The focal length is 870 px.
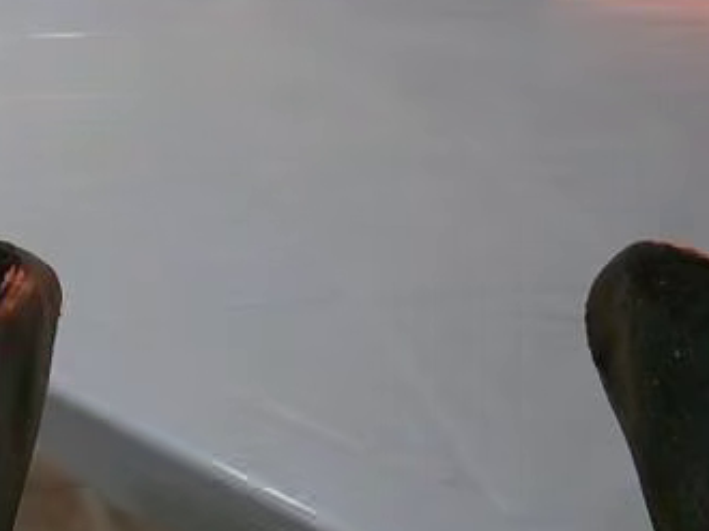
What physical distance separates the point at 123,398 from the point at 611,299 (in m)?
0.206

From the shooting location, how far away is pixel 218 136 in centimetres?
45.2

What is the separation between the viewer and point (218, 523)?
10.15 inches

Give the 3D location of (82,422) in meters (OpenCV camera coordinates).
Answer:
(-0.088, 0.051, 0.274)

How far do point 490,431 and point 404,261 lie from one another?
0.332ft

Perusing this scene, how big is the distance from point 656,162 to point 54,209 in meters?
0.303

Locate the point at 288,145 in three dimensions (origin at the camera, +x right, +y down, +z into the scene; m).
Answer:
(-0.034, -0.062, 0.448)

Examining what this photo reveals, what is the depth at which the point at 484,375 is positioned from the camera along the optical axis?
0.303m

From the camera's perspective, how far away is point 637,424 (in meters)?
0.098

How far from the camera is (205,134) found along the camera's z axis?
0.454 metres

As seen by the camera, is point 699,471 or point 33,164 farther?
point 33,164

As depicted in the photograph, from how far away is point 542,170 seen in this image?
1.465ft

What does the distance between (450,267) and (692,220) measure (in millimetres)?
127

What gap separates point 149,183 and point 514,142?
0.195 metres

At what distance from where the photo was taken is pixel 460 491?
25.6 cm

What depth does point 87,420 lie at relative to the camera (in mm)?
273

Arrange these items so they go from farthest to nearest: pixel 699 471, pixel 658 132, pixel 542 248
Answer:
pixel 658 132
pixel 542 248
pixel 699 471

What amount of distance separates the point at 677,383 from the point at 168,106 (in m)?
0.426

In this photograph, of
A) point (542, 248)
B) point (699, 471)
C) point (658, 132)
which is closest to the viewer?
point (699, 471)

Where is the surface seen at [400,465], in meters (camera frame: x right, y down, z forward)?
(0.013, 0.059, 0.263)

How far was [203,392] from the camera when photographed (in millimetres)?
283

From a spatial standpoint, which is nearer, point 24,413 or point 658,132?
point 24,413

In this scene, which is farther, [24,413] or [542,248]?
[542,248]
